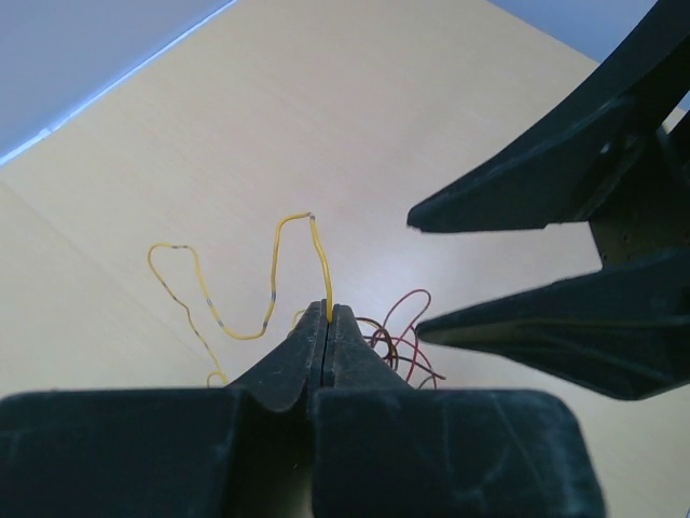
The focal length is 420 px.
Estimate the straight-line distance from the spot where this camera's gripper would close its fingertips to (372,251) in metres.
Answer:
0.278

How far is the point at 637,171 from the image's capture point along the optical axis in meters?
0.149

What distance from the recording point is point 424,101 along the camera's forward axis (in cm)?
50.7

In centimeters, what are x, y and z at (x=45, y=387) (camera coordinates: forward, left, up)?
(35.3, 25.6, -10.4)

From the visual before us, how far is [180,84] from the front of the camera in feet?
1.604

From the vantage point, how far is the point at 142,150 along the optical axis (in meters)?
0.451

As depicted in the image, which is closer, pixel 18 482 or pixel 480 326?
pixel 18 482

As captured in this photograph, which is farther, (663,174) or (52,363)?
(52,363)

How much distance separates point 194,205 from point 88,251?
10.8 centimetres

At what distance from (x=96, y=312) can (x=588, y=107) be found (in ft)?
1.325

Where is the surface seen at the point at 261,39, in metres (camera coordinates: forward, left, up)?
(0.526, 0.109, 0.283)

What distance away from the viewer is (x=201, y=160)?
45.1 centimetres

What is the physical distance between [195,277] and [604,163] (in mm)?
349

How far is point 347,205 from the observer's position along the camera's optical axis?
44.4cm

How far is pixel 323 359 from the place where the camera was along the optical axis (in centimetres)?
9.3

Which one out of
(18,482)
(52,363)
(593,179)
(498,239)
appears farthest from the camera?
(498,239)

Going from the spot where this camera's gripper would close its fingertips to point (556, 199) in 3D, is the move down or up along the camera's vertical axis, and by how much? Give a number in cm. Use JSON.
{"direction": "up", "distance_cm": 4.2}

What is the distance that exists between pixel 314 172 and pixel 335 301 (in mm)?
148

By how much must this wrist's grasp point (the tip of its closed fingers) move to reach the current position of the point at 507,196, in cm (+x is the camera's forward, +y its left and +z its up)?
(0.9, -6.6, 4.2)

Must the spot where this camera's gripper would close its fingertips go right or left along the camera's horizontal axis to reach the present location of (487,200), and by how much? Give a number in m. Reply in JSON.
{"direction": "right", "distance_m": 0.059}

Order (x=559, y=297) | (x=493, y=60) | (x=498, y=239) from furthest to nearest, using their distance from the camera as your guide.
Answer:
1. (x=493, y=60)
2. (x=498, y=239)
3. (x=559, y=297)

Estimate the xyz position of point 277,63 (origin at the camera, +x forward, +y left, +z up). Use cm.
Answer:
(51.3, 8.6, 24.7)

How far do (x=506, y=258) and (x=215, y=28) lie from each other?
450mm

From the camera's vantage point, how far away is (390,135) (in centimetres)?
48.4

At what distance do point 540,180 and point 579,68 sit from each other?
514 mm

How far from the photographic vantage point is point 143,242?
0.411 metres
